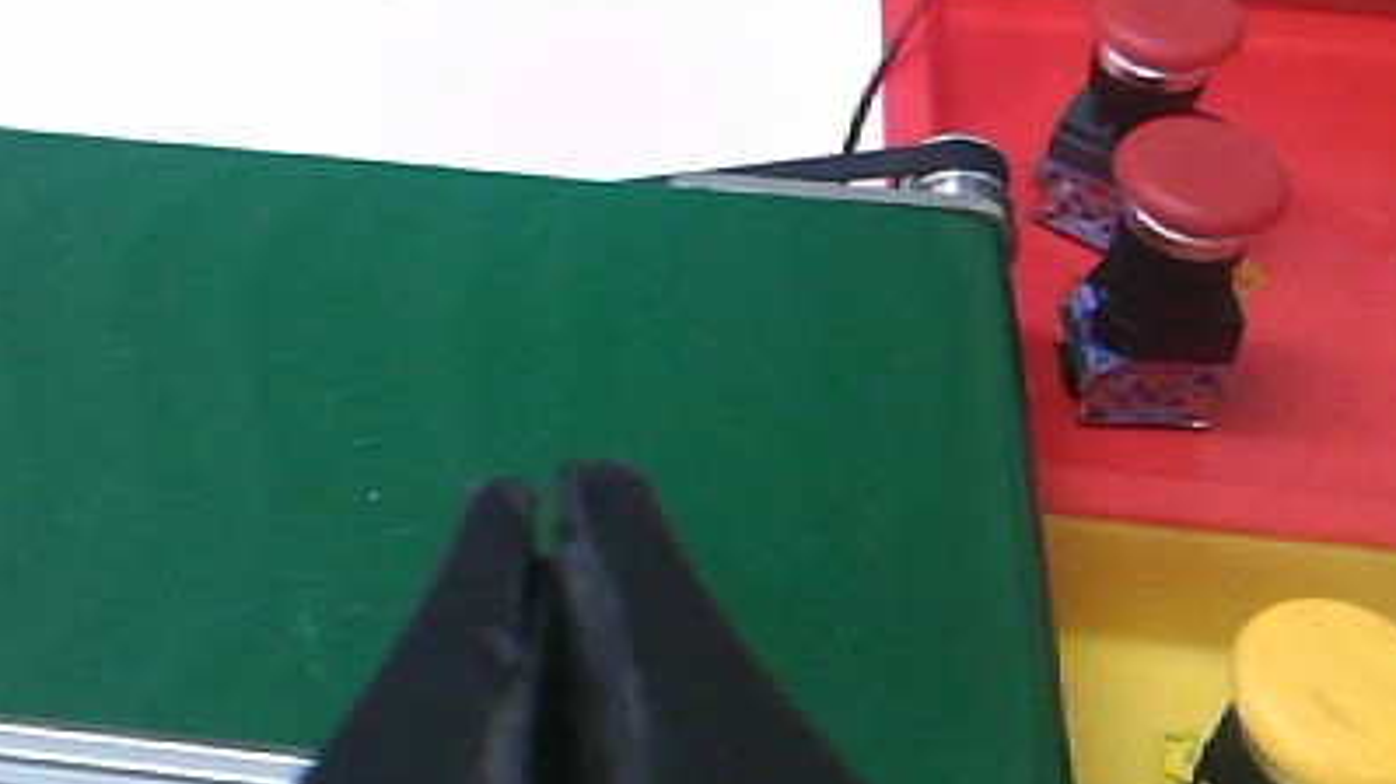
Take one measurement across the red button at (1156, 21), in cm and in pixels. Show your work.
Actual size: about 3.6 cm
Opposite edges: (1096, 21), (1243, 21)
Apparent size = 1243 - 1096 = 147 px
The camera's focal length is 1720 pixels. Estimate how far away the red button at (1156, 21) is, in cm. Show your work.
Depth = focal length * actual size / apparent size = 1720 * 3.6 / 147 = 42.1 cm
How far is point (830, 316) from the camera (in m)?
0.37
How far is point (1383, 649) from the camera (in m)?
0.30
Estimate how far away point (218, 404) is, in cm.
35.0
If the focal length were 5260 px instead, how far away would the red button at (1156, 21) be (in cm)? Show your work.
Depth = focal length * actual size / apparent size = 5260 * 3.6 / 147 = 128.8 cm
